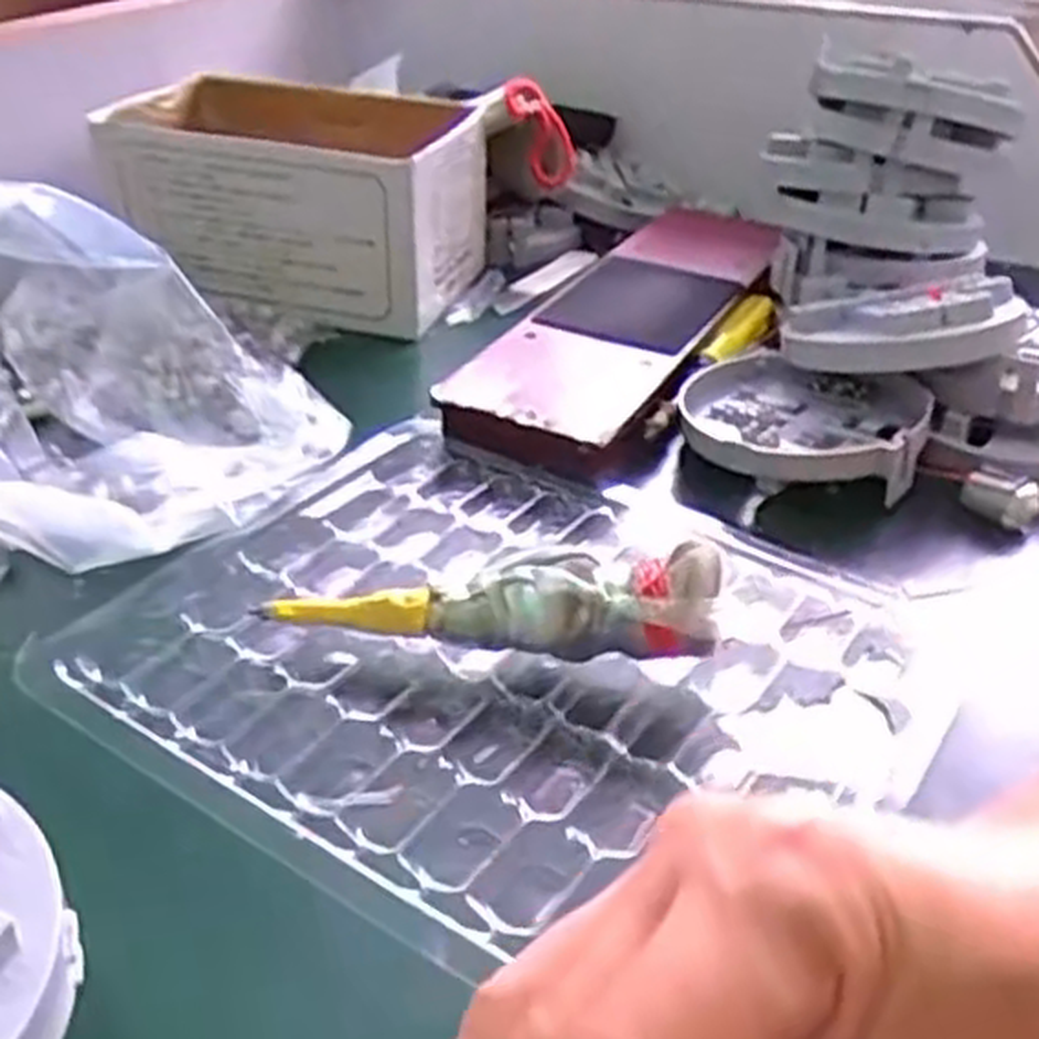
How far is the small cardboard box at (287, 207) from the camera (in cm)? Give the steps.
Opposite edges: (100, 182), (486, 223)
Actual size across the line of sight ≈ 22.1 cm
Size in pixels = √((486 − 100)² + (223 − 182)²) = 388 px
Focal length ≈ 1100 px
Depth = focal length × actual size ÷ size in pixels = 1100 × 22.1 ÷ 388 = 62.7 cm
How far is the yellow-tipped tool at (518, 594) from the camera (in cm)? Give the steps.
Opposite edges: (254, 612), (721, 588)
Actual size across the line of sight ≈ 15.2 cm
Size in pixels = √((721 − 254)² + (612 − 588)²) = 468 px
Depth = focal length × actual size ÷ size in pixels = 1100 × 15.2 ÷ 468 = 35.7 cm
